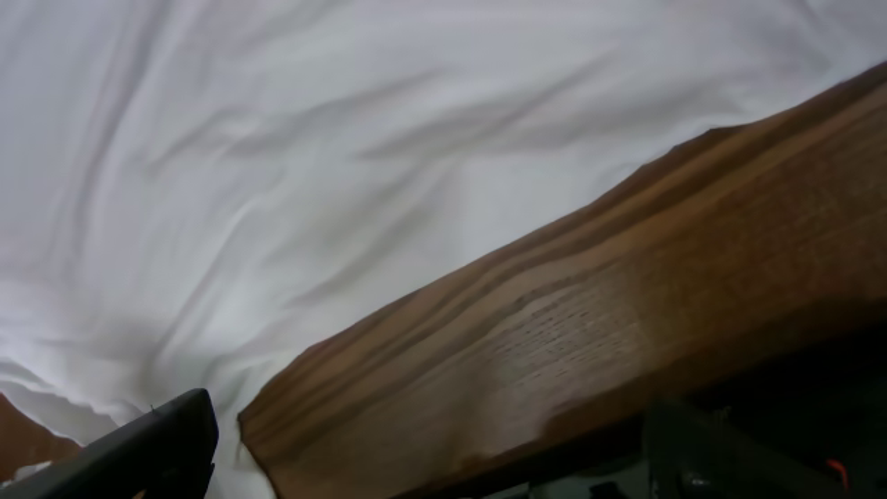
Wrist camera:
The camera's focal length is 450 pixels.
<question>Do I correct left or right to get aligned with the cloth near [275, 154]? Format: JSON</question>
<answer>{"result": "left"}</answer>
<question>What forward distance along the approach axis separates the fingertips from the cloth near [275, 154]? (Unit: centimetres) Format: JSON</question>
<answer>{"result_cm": 15.5}</answer>
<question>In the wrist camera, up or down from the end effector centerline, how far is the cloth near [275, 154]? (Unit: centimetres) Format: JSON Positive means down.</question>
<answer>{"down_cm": -2.0}</answer>
